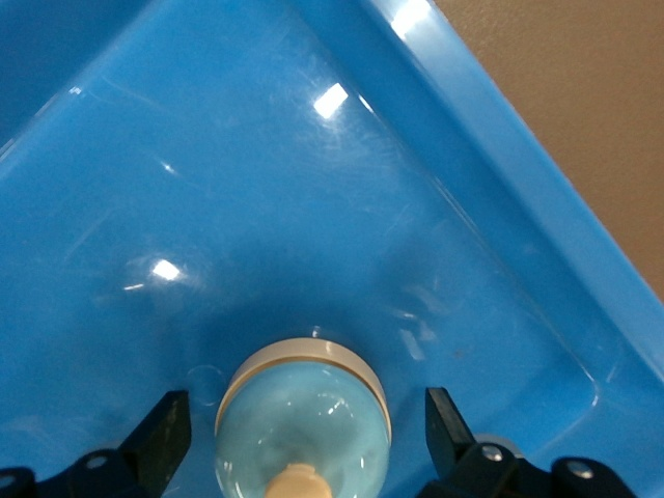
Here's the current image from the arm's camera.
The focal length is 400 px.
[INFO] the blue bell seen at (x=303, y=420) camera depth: 12.1 cm
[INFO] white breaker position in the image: white breaker not visible
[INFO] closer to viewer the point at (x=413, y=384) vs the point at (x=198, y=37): the point at (x=198, y=37)
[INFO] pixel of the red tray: not in view
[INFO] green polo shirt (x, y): not in this picture
